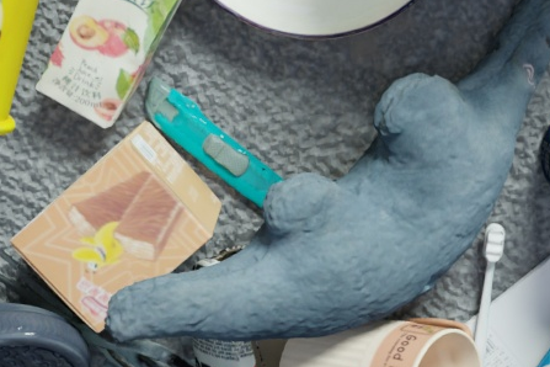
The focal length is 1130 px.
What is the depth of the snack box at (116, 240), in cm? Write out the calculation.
Edge pixels: (52, 289), (191, 166)
True size ~ 11.6 cm
Size in pixels = sqrt((191 - 52)**2 + (289 - 166)**2) = 186 px
Depth = focal length * true size / size in pixels = 1130 * 11.6 / 186 = 70.5 cm
